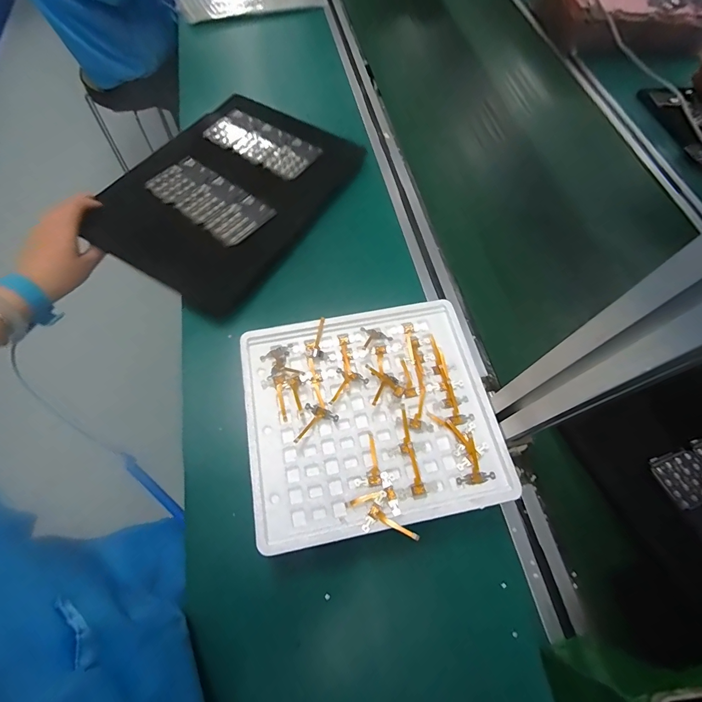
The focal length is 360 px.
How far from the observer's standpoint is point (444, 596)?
381 millimetres

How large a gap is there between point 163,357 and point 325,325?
0.276 meters

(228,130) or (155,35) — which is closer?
(228,130)

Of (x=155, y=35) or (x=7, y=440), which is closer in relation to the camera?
(x=7, y=440)

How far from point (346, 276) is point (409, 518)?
367mm

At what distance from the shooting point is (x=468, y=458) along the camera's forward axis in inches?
12.91

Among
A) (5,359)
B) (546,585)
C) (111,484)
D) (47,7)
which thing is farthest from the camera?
(47,7)

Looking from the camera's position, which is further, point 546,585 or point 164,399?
point 164,399

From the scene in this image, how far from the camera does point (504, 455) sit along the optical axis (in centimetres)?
32.6

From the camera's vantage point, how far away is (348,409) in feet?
1.151

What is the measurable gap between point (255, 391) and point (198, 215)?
0.263 meters

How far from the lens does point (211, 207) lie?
1.560ft

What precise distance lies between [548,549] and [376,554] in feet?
0.635

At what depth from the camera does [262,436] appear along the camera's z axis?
33.6 cm

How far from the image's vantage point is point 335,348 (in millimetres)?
375

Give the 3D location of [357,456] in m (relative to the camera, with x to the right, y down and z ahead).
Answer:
(0.006, 0.096, 0.332)

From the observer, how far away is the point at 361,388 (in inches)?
14.17

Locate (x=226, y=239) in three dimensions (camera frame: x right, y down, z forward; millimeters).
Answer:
(-155, -139, 454)

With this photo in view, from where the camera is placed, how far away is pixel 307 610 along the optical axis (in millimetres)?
450

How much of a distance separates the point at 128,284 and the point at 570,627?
591 millimetres

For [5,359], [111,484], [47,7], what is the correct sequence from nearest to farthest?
[5,359] → [111,484] → [47,7]

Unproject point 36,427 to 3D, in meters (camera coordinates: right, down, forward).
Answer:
(-0.399, 0.097, 0.464)

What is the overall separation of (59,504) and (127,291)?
0.296 metres
